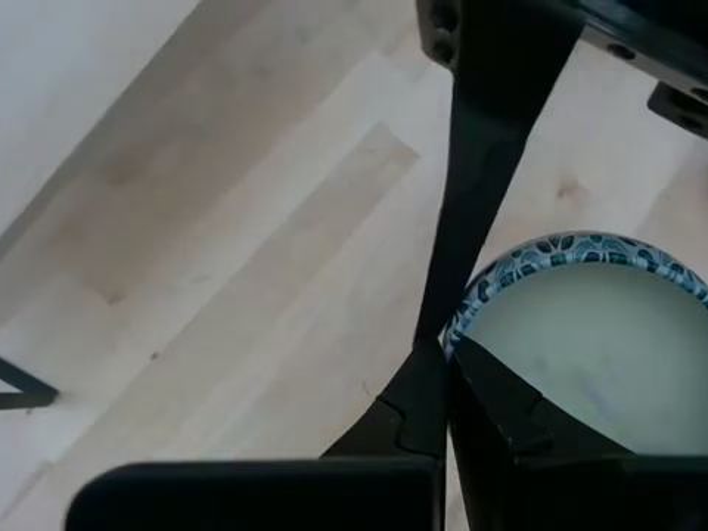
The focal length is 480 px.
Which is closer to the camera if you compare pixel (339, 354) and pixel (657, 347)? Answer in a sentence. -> Of pixel (339, 354) and pixel (657, 347), the camera is closer to pixel (657, 347).
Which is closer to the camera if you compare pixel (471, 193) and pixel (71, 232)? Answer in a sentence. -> Of pixel (471, 193) and pixel (71, 232), the camera is closer to pixel (471, 193).
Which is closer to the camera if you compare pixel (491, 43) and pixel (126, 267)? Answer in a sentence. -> Of pixel (491, 43) and pixel (126, 267), the camera is closer to pixel (491, 43).
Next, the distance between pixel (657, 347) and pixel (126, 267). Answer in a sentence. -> As the crow flies, pixel (657, 347) to pixel (126, 267) is 14.0 inches.
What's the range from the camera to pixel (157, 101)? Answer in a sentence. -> From the lens, pixel (157, 101) is about 15.8 inches away.
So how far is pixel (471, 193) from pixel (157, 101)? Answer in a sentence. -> The 3D distance between pixel (471, 193) and pixel (157, 101) comes to 14.7 inches.
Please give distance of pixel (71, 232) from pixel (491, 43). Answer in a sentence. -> The estimated distance from pixel (491, 43) to pixel (71, 232) is 14.6 inches.
